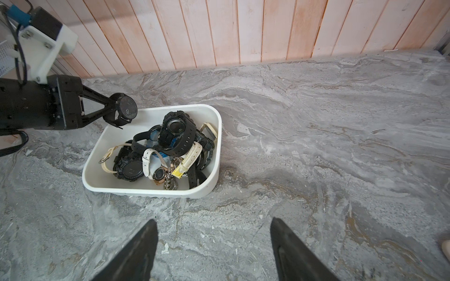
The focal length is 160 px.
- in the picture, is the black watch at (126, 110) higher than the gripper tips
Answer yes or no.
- yes
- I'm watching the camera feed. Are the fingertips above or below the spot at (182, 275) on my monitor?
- above
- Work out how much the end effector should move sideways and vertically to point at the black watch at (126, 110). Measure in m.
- left: 0.155m / up: 0.007m
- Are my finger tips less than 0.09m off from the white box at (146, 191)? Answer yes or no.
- no
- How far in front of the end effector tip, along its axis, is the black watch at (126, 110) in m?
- 0.199m
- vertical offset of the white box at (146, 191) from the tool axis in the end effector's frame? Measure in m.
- down: 0.081m
